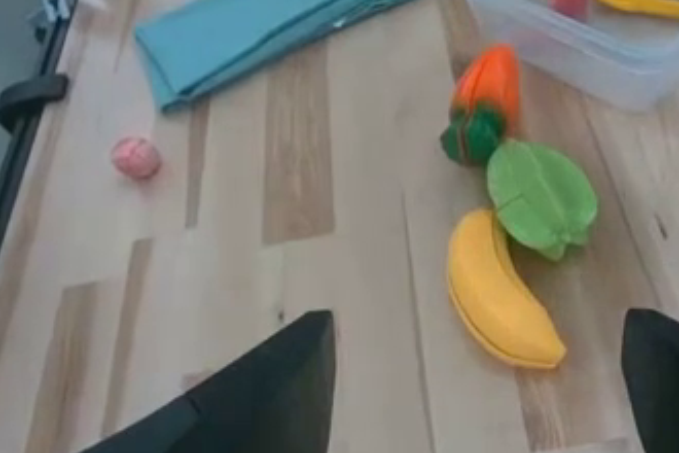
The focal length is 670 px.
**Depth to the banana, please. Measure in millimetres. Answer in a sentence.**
It's 318 mm away.

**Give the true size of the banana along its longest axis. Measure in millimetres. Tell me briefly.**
Roughly 81 mm.

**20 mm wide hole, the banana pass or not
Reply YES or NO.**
NO

